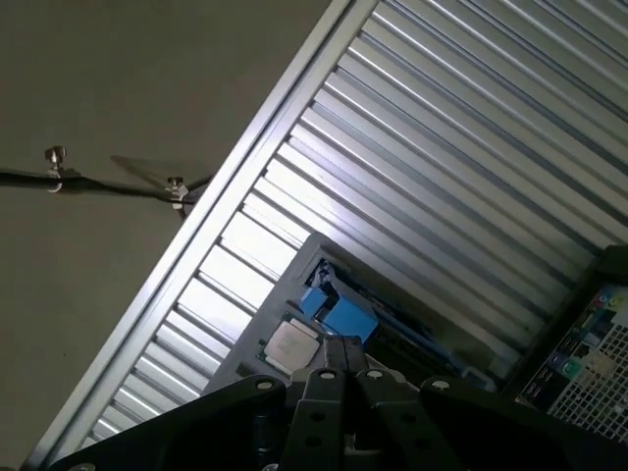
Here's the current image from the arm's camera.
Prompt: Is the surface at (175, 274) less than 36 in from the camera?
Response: yes

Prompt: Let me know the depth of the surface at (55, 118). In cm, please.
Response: 114.1 cm

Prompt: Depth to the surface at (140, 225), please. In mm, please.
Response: 1187 mm

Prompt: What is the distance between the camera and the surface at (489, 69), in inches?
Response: 14.4 in

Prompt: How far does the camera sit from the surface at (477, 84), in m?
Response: 0.366 m

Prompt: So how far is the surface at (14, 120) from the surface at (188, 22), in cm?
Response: 59.6 cm

